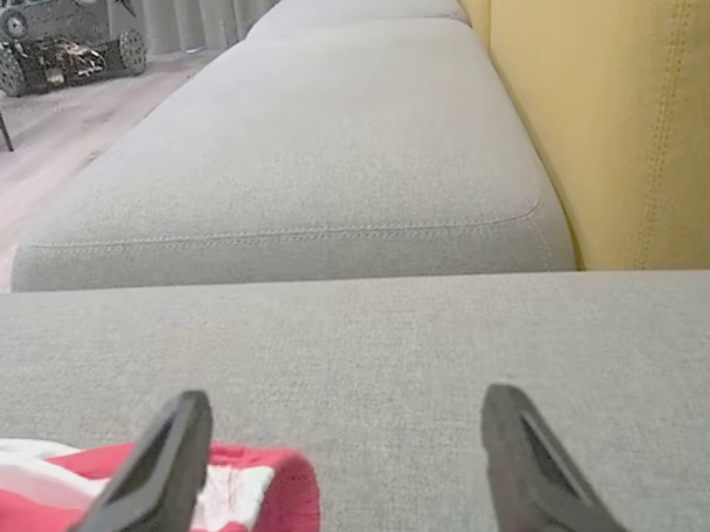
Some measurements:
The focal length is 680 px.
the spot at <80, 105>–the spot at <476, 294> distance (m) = 2.75
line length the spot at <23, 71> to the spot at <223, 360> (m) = 3.23
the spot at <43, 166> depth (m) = 2.10
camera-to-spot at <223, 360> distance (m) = 0.36
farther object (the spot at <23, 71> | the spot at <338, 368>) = spot at <23, 71>
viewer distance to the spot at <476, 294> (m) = 0.41
